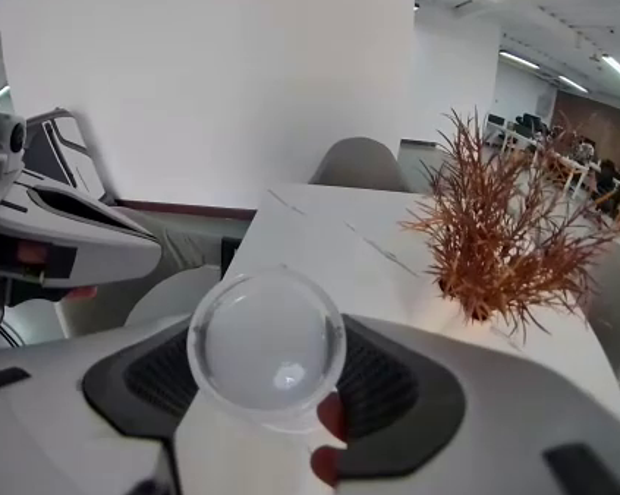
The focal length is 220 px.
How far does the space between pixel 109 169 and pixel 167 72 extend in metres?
1.090

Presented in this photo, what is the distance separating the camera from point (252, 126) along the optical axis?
1.242 metres

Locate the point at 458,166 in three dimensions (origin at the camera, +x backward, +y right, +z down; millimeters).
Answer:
(-200, 151, -75)

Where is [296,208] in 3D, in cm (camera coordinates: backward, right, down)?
(-51.0, -2.9, -9.0)

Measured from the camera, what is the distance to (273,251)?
15.68 inches

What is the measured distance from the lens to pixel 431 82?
2.850m

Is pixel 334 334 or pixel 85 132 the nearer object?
pixel 334 334

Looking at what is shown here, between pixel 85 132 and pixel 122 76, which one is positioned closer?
pixel 122 76

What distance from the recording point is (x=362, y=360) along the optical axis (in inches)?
3.23

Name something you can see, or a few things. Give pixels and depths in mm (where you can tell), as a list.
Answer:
- plant [510,237]
- cup [264,346]: 82 mm

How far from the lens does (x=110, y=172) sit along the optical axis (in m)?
1.397

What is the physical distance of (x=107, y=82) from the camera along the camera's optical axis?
90.2 centimetres

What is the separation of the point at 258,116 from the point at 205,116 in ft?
1.195

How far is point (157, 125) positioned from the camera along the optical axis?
1.178 meters

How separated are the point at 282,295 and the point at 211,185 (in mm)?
1684

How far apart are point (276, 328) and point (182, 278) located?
2.056 ft

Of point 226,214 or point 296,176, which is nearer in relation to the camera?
point 296,176

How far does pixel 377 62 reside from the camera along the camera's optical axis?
1.005 m
